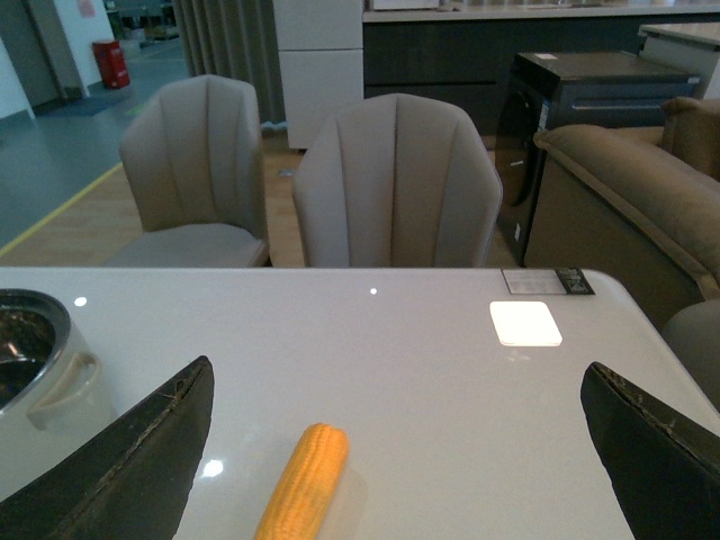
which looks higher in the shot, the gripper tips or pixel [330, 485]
the gripper tips

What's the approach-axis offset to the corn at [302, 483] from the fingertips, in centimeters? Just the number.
16.7

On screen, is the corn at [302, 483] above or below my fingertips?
below

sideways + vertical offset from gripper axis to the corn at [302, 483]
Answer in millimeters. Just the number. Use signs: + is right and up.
(-59, -278)

